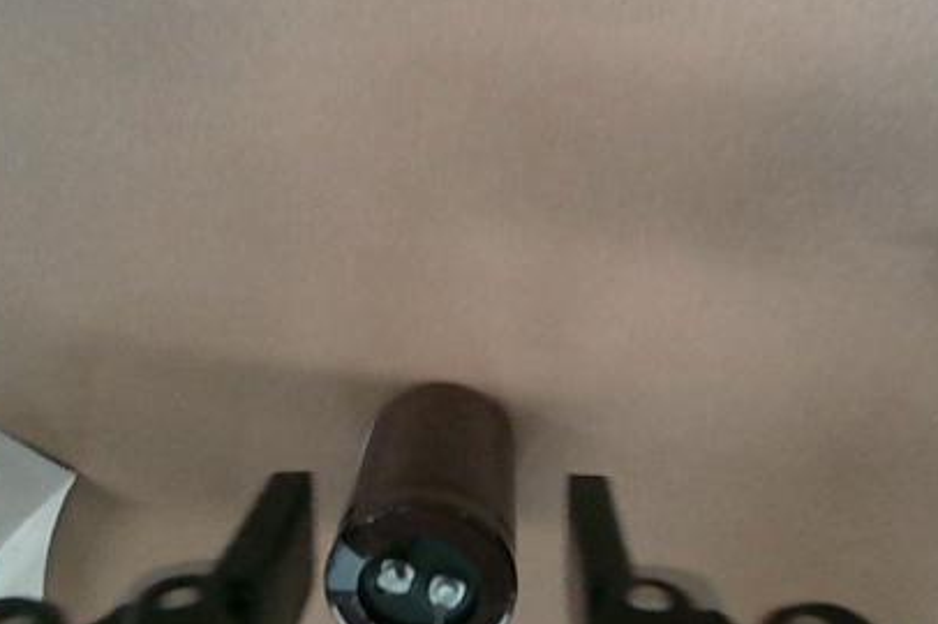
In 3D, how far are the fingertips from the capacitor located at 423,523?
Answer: 1.4 in
